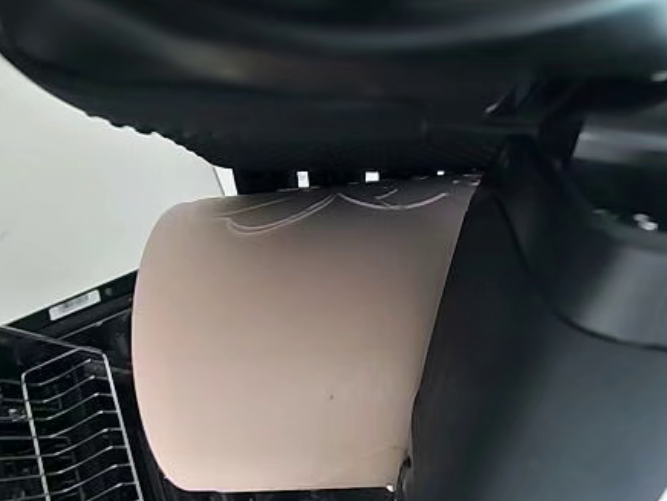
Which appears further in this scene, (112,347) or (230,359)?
(112,347)

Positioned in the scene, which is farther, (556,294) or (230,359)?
(230,359)

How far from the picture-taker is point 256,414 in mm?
95

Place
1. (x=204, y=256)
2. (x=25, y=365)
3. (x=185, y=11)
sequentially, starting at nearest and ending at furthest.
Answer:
(x=185, y=11)
(x=204, y=256)
(x=25, y=365)

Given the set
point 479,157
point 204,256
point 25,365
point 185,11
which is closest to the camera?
point 185,11

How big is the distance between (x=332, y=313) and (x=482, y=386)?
3.4 centimetres

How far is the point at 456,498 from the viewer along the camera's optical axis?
0.069m

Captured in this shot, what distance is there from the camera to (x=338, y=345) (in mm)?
87

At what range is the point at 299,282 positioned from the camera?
92 millimetres

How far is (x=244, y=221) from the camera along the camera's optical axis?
0.101 meters

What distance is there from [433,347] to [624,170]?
40 millimetres

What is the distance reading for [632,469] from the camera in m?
0.058

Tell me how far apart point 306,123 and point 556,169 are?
32 millimetres

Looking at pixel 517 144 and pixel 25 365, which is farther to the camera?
pixel 25 365

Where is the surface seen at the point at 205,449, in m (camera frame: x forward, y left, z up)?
(0.099, 0.026, -0.041)

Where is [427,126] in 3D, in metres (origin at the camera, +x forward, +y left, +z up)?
(0.060, -0.012, 0.016)

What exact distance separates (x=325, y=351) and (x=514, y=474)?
0.039m

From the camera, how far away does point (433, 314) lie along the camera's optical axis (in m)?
0.081

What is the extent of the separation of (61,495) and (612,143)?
59.2cm

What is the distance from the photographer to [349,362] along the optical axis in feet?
0.283

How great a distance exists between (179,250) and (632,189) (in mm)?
83

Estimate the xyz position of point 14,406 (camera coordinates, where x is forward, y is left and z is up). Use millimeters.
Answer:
(509, 326, -161)

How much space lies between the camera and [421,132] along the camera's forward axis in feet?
0.203
